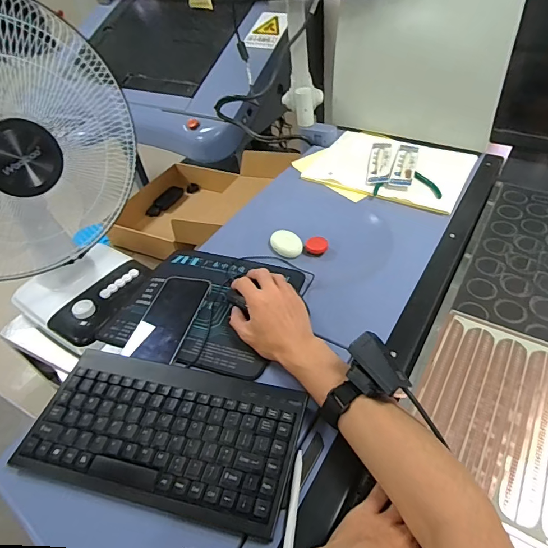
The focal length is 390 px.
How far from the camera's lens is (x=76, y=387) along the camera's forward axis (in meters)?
0.48

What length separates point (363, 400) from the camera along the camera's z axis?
0.38 m

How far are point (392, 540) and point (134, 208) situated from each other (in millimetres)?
1204

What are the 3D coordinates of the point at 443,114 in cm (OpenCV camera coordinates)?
(38.3, -35.7, 85.5)

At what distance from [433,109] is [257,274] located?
62.2 centimetres

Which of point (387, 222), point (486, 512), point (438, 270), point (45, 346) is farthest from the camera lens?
point (45, 346)

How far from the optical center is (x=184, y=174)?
1.41 m

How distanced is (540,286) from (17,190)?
2.889 feet

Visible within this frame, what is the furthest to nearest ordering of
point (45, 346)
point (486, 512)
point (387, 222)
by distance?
point (45, 346) > point (387, 222) > point (486, 512)

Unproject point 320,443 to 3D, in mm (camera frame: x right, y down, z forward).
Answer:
(52, 187, 420)

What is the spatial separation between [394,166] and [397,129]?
0.17 m

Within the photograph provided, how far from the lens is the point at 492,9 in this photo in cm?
72.5

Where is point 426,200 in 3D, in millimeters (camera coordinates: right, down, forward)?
(292, -140, 726)

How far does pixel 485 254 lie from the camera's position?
614 millimetres

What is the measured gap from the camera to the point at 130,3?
2.13 meters

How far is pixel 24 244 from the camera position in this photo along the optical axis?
2.663 feet

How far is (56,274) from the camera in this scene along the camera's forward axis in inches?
37.53

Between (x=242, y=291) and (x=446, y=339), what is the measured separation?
0.28m

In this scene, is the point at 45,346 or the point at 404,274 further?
the point at 45,346

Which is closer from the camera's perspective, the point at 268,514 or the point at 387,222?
the point at 268,514

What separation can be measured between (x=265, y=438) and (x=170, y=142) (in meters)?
1.36

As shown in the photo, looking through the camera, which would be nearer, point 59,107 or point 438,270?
point 438,270

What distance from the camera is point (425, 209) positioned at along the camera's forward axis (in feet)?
2.35
